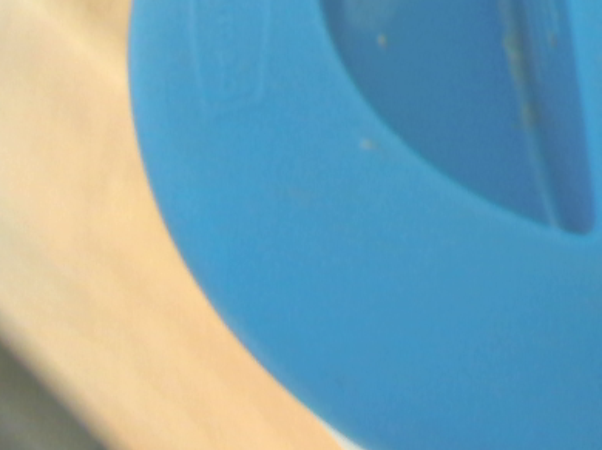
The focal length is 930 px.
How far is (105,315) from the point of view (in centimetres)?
50.3

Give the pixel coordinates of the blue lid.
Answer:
[527, 154]

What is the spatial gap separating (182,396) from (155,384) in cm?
1.6

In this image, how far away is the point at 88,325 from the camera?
1.654 feet

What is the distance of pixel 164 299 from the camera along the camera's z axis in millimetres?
497

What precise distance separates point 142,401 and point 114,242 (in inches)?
3.29

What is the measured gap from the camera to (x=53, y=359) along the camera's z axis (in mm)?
507

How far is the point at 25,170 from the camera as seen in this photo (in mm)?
515

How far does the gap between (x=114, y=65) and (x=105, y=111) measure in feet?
0.084

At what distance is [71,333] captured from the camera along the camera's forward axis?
0.506 meters

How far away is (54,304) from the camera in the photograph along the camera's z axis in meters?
0.508

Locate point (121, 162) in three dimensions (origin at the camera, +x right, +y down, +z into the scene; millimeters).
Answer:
(-95, -33, 505)

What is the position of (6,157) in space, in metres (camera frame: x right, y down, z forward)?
(-0.157, -0.037, 0.517)

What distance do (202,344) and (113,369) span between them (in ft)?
0.160

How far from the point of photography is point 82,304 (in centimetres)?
50.5
